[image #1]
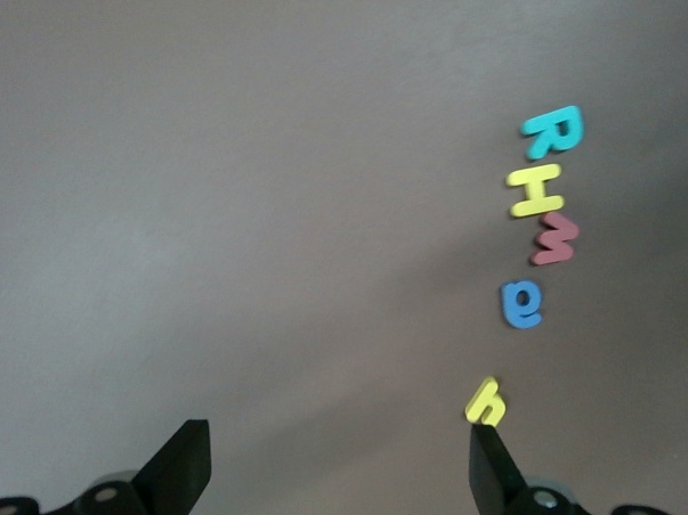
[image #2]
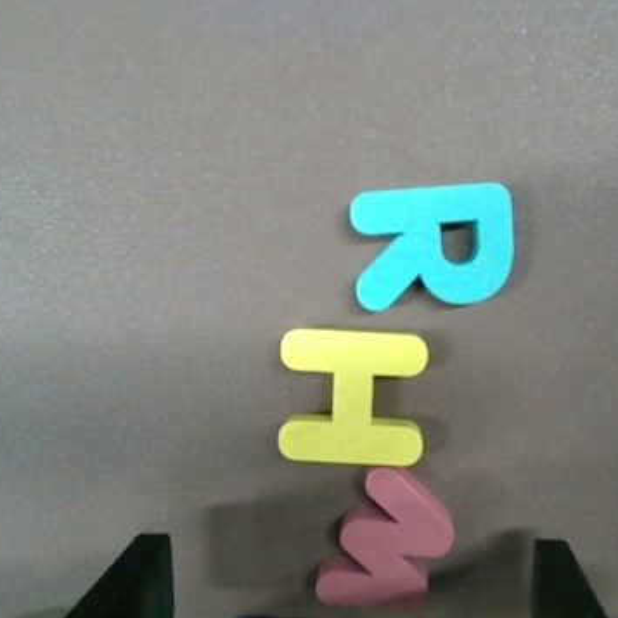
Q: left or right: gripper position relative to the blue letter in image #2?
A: left
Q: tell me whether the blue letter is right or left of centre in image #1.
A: right
